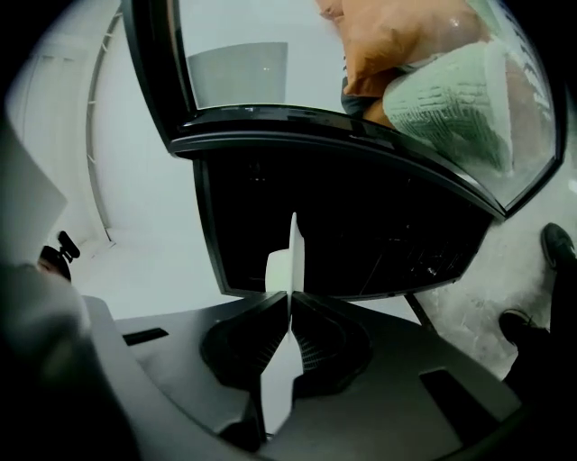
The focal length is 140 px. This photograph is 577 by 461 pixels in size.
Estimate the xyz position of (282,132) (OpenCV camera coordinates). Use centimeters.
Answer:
(-0.7, -9.9, 12.5)

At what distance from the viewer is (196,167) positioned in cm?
19.5

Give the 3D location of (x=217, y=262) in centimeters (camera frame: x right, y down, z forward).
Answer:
(-16.5, 8.0, 28.8)

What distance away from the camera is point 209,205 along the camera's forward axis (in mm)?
228

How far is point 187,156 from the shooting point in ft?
0.56

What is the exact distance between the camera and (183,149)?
0.412 feet

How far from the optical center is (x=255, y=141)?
0.13 metres

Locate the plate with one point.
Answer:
(294, 262)

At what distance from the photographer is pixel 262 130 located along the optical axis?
0.407 ft

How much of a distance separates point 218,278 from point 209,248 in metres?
0.09

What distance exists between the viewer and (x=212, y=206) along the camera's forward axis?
9.05 inches

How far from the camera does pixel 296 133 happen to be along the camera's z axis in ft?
0.41
